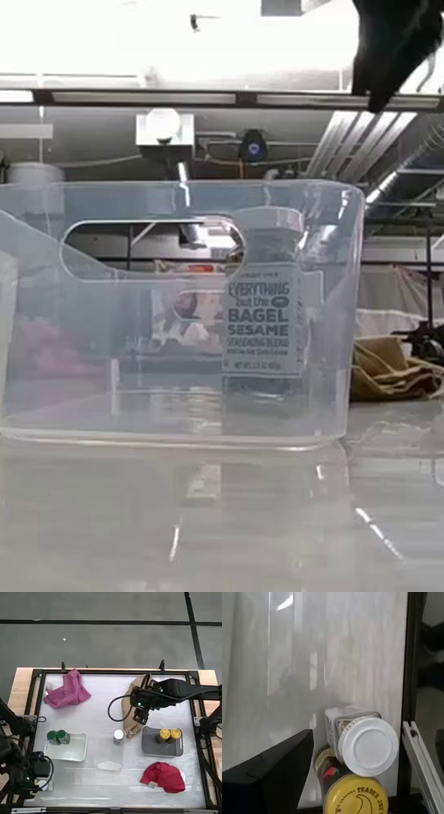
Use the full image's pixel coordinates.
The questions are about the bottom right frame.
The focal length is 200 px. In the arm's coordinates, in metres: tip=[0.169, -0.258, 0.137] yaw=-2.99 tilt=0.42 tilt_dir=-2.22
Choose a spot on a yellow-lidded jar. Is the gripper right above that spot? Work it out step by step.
Yellow-lidded jar: at (356, 798)
Spot straight below the gripper: (352, 725)
Gap right in the picture ≈ 0.002 m
Gap up in the picture ≈ -0.056 m
Picture right, in the arm's axes = (cos(yaw), sin(yaw)) = (cos(-2.99), sin(-2.99)) = (-0.989, -0.151)
Picture up, in the arm's axes = (-sin(yaw), cos(yaw)) = (0.151, -0.989)
Move = gap right × picture right + gap up × picture up = 0.002 × (-0.989, -0.151) + (-0.056) × (0.151, -0.989) = (-0.010, 0.055) m
New position = tip + move = (0.169, -0.258) + (-0.010, 0.055) = (0.159, -0.203) m
Distance to move = √((-0.010)² + 0.055²) = 0.056 m
Lined up (within 0.02 m)? 0.056 ≥ 0.02, so no
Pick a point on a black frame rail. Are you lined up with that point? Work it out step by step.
Black frame rail: at (410, 684)
Spot straight below the gripper: (352, 725)
Gap right in the picture ≈ 0.117 m
Gap up in the picture ≈ 0.037 m
Picture right, in the arm's axes = (cos(yaw), sin(yaw)) = (cos(-2.99), sin(-2.99)) = (-0.989, -0.151)
Picture up, in the arm's axes = (-sin(yaw), cos(yaw)) = (0.151, -0.989)
Move = gap right × picture right + gap up × picture up = 0.117 × (-0.989, -0.151) + 0.037 × (0.151, -0.989) = (-0.110, -0.054) m
New position = tip + move = (0.169, -0.258) + (-0.110, -0.054) = (0.059, -0.312) m
Distance to move = √((-0.110)² + (-0.054)²) = 0.123 m
Lined up (within 0.02 m)? 0.123 ≥ 0.02, so no
